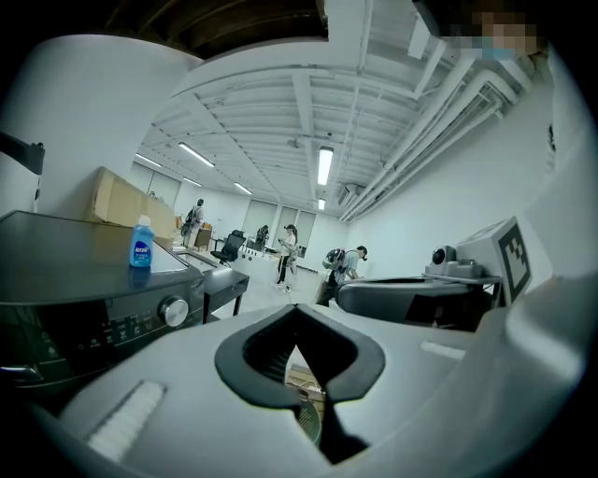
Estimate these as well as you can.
how far away is pixel 272,154 from the camera in this shot
In feet, please. Number only.
8.9
Find the depth of pixel 281,147. In feet, please. Number only.
7.8
how far pixel 234,147 from pixel 272,154
In feet, please. Number only.
2.7
Report the depth value at pixel 240,233. In feet, please. Number only.
11.5
Next: pixel 234,147 or pixel 191,256, which is closer to the camera?
pixel 191,256
